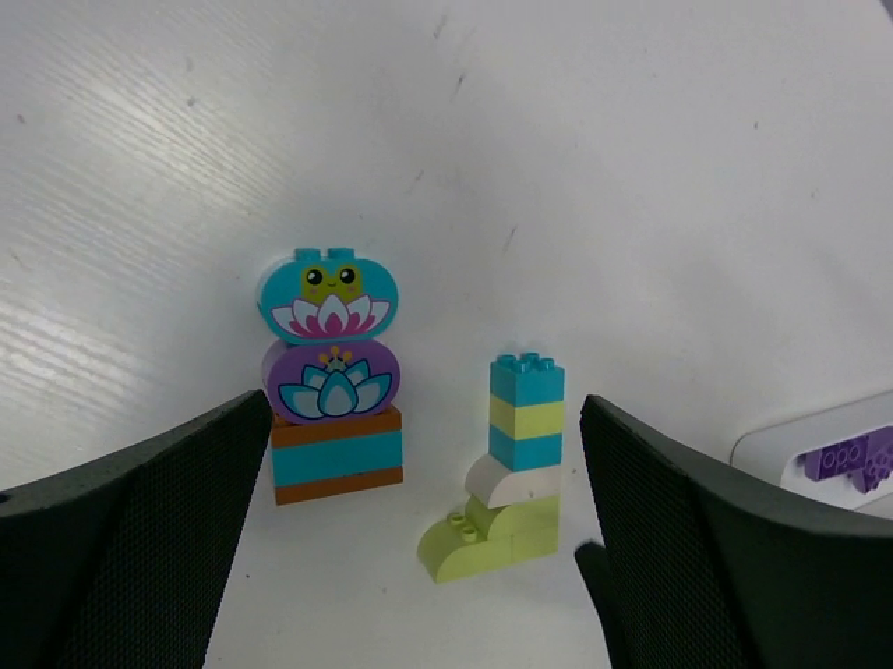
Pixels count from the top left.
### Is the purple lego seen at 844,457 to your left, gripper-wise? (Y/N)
N

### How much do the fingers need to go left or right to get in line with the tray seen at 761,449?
24.0cm right

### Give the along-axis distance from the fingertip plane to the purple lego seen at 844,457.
12.8cm

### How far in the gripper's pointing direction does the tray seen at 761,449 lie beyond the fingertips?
11.4cm

